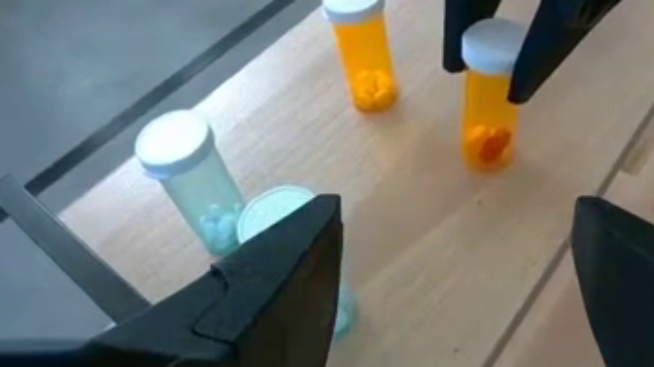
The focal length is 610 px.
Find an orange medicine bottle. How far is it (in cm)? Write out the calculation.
Location: (487, 116)
Edge pixels: (490, 170), (494, 19)
Span in pixels = √((494 - 490)² + (170 - 19)²) = 151 px
Actual span ≈ 6.5 cm
Distance = focal length × actual span / span in pixels = 610 × 6.5 / 151 = 26.3 cm
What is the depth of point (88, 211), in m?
0.272
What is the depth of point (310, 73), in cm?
31.9
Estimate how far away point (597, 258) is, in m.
0.095
